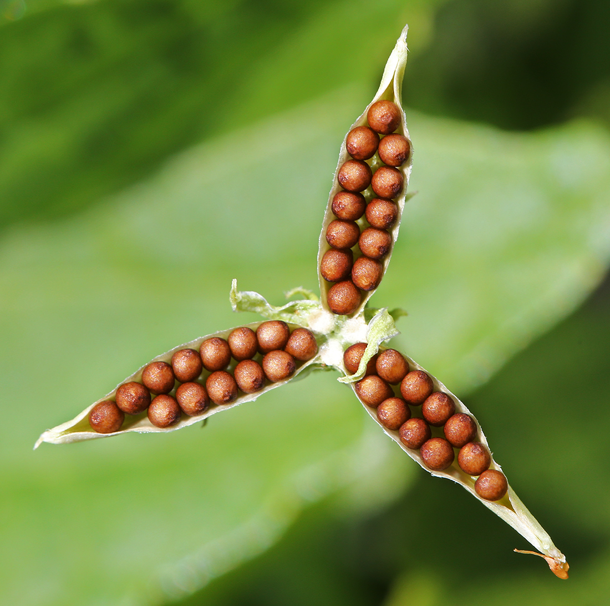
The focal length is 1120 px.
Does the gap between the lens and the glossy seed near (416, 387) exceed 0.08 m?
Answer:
no
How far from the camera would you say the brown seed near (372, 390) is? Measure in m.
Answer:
0.052 m
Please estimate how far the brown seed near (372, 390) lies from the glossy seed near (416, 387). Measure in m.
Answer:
0.002 m
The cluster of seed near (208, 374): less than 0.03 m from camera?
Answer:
no
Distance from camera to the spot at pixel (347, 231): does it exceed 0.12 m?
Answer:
no
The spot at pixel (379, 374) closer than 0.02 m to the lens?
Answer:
no
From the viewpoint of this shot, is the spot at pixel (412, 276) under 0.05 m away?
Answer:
no
